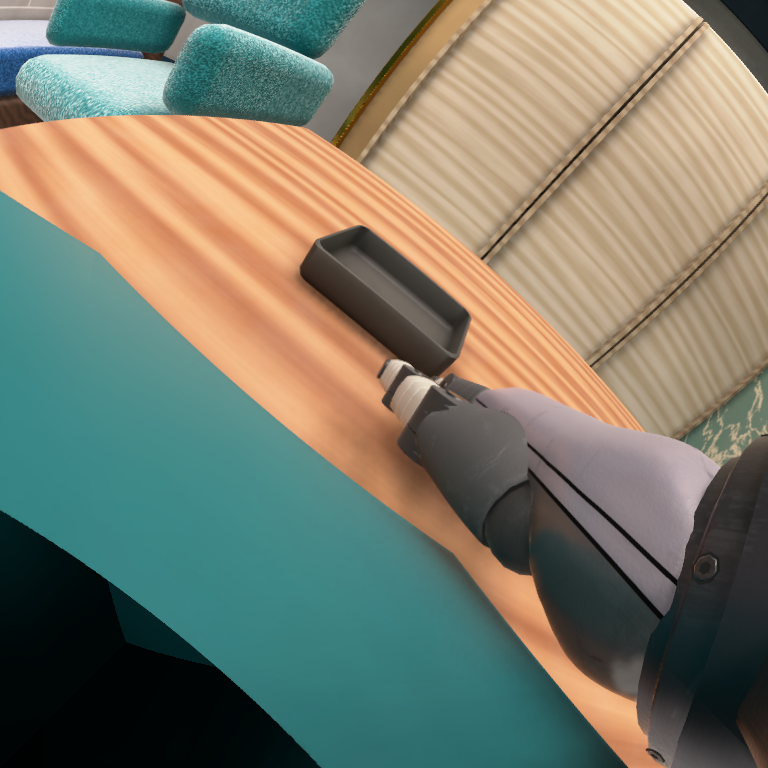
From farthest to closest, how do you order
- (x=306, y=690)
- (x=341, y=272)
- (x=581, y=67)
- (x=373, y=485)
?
(x=581, y=67), (x=341, y=272), (x=373, y=485), (x=306, y=690)

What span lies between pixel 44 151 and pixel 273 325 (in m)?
0.233

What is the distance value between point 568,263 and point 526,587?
102.8cm

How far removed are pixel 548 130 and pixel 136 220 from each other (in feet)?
3.442

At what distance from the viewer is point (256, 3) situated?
669mm

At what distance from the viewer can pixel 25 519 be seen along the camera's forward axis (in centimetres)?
1.1

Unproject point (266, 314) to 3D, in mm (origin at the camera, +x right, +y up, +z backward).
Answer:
(-65, 38, -201)

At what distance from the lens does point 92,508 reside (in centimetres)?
1.6

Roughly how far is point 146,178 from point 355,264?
178 mm

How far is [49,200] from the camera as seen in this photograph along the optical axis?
145mm

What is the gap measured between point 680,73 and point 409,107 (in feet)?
2.676

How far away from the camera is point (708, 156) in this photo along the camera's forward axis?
0.661 metres

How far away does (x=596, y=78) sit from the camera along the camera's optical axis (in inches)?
26.88

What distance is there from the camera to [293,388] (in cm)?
18.0

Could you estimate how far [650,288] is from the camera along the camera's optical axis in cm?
92.1

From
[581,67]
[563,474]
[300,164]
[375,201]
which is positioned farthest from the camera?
[581,67]

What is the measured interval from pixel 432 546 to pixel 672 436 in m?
1.462

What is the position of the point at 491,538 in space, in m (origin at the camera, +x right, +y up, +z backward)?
(0.022, -0.032, -0.073)

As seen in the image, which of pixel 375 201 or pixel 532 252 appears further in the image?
pixel 532 252

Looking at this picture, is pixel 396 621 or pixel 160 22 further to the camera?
pixel 160 22

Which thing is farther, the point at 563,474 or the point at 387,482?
the point at 387,482

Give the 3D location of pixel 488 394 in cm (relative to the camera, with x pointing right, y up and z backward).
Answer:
(3.3, -0.3, -11.8)

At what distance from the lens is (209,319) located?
174 mm
